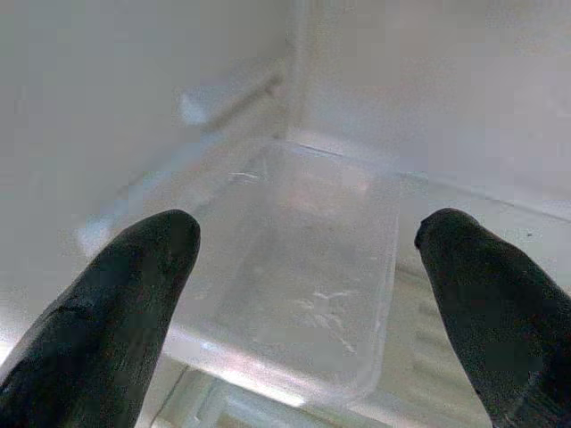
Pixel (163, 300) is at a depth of 8 cm.
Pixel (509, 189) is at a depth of 31 cm.
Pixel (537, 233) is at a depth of 32 cm.
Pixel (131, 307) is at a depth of 7 cm.
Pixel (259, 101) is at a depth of 29 cm.
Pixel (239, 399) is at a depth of 30 cm.
